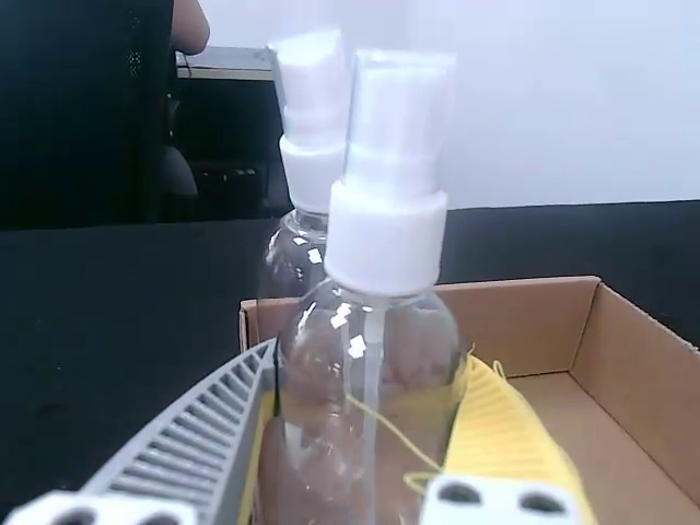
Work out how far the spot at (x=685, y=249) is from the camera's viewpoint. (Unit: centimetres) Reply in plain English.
Looks like 39.4 cm.
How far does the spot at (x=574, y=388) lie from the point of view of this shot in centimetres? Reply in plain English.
About 23.4 cm.
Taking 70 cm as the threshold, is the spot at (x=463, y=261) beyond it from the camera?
no
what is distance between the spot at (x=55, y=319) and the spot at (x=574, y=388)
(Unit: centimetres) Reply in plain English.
26.2 cm
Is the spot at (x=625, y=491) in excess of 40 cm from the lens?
no
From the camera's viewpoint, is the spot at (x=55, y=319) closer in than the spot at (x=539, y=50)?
yes
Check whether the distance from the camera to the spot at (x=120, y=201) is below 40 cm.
no
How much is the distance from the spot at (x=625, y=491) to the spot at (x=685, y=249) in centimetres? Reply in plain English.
Close to 28.1 cm.
